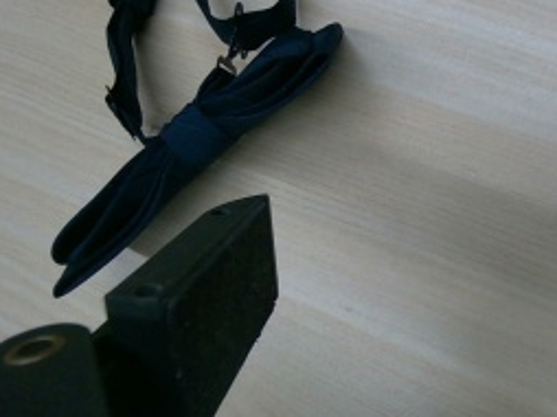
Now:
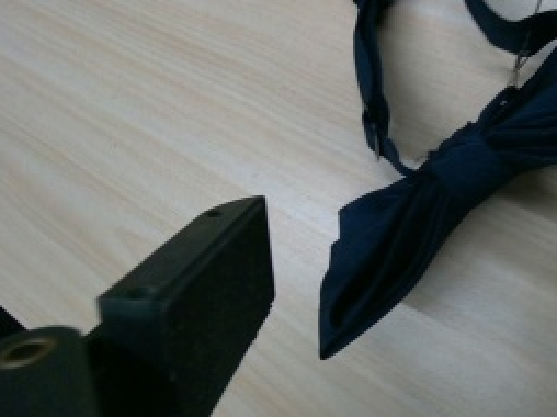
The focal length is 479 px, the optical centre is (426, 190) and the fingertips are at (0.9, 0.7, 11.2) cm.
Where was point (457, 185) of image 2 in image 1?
[180, 147]
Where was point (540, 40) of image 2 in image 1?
[252, 37]
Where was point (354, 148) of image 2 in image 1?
[121, 135]
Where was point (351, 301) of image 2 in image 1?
[74, 244]
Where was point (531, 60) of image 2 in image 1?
[251, 53]
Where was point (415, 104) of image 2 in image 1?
[172, 94]
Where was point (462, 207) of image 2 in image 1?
[188, 166]
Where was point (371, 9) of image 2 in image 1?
[125, 16]
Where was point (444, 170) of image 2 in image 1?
[169, 135]
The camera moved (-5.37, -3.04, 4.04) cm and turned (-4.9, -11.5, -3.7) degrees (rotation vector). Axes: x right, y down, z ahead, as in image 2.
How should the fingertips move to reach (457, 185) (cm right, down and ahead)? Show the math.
Match in image 1: (180, 147)
Lens distortion: small
With the camera's turn undone = (180, 147) rotated by (4.9, 11.5, 3.7) degrees = (294, 98)
Shift in x = 294 - 457 = -163 px
Pixels from centre = 294 - 426 = -132 px
Depth = (focal length * move right - pixels from centre * move ahead) / shift = (479 * (-5.37) - (-132) * 4.04) / (-163) = (-2572.23 - (-533.28)) / (-163) = -2038.95 / (-163) = 12.5 cm
Right of the camera = (x - centre x) * depth / focal length = (457 - 426) * 12.5 / 479 = 0.8 cm
Down from the camera = (y - centre y) * depth / focal length = (185 - 190) * 12.5 / 479 = -0.1 cm
From the fingertips = (right, down, depth) - fingertips = (0.8, -0.1, 12.5) - (0.9, 0.7, 11.2) = (-0.1, -0.8, 1.3) cm
Between the fingers? maybe
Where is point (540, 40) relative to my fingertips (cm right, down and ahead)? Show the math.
Match in image 1: (252, 37)
Lens distortion: small
With the camera's turn undone = (252, 37) rotated by (4.9, 11.5, 3.7) degrees = (362, -9)
Shift in x = 362 - 540 = -178 px
Pixels from centre = 362 - 426 = -64 px
Depth = (focal length * move right - pixels from centre * move ahead) / shift = (479 * (-5.37) - (-64) * 4.04) / (-178) = (-2572.23 - (-258.56)) / (-178) = -2313.67 / (-178) = 13.0 cm
Right of the camera = (x - centre x) * depth / focal length = (540 - 426) * 13.0 / 479 = 3.1 cm
Down from the camera = (y - centre y) * depth / focal length = (40 - 190) * 13.0 / 479 = -4.1 cm
From the fingertips = (right, down, depth) - fingertips = (3.1, -4.1, 13.0) - (0.9, 0.7, 11.2) = (2.2, -4.8, 1.8) cm
Between the fingers? no
